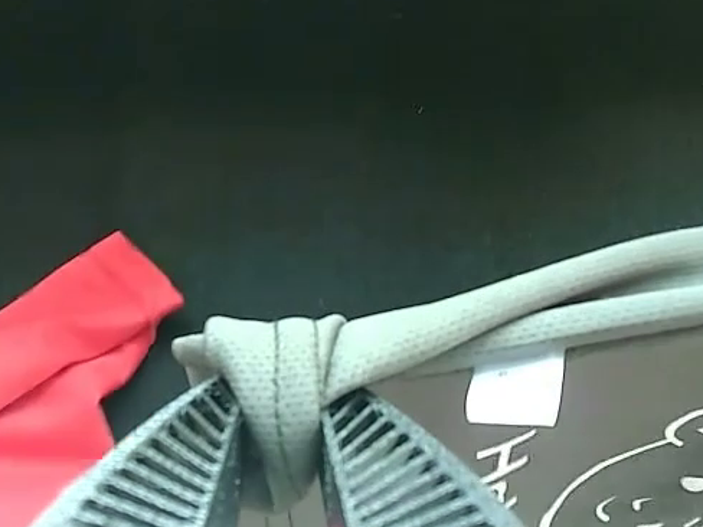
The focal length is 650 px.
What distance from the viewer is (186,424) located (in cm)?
10.3

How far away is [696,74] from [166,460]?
1.240 ft

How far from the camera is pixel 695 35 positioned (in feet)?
1.211

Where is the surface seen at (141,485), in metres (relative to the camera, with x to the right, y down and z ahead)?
(-0.029, 0.030, 0.089)

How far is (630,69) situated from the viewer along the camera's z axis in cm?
37.2

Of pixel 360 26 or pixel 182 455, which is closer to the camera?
pixel 182 455

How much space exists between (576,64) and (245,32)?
0.190m

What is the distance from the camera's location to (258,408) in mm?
110

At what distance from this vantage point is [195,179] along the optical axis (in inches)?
14.37

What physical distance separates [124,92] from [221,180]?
74 millimetres

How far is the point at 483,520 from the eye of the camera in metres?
0.083

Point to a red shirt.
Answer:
[12, 377]

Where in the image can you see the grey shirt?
(272, 377)

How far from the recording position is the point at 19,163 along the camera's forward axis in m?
0.365

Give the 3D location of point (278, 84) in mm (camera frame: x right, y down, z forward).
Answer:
(-41, -102, 374)

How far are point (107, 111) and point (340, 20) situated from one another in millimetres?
142

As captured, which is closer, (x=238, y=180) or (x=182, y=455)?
(x=182, y=455)

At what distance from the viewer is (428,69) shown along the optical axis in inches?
14.80

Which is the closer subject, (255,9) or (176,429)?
(176,429)
